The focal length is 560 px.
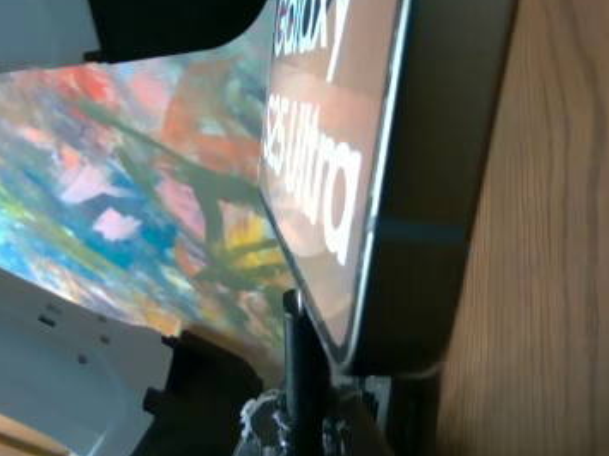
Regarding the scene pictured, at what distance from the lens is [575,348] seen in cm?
27.3

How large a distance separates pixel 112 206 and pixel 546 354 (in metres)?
1.017

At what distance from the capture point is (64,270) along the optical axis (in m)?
1.398

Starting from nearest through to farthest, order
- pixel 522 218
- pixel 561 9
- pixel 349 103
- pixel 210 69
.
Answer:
1. pixel 349 103
2. pixel 522 218
3. pixel 561 9
4. pixel 210 69

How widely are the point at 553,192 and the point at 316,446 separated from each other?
30.5 centimetres

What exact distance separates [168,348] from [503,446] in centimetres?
18.3

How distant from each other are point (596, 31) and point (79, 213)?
3.532 feet

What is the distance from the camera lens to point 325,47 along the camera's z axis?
0.205 ft

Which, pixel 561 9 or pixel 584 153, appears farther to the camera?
pixel 561 9

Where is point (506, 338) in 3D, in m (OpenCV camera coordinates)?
(0.116, 0.064, 0.322)

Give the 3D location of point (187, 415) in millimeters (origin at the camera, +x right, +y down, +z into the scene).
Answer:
(-59, 95, 279)

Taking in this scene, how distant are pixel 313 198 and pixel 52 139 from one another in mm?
1092

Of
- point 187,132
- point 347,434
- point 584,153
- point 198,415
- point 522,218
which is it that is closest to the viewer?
point 347,434

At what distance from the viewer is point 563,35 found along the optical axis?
408 mm

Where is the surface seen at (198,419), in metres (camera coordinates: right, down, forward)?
(-0.054, 0.097, 0.282)

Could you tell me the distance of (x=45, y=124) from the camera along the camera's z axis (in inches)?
39.46

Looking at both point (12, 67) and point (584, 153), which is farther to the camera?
point (584, 153)

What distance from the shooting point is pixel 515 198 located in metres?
0.376

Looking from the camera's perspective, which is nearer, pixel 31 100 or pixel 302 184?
pixel 302 184

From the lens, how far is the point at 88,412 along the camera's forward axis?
0.263 meters

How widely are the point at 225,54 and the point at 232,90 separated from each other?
2.48 inches

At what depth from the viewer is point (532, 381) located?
28.9 cm

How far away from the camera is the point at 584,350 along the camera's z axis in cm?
26.8
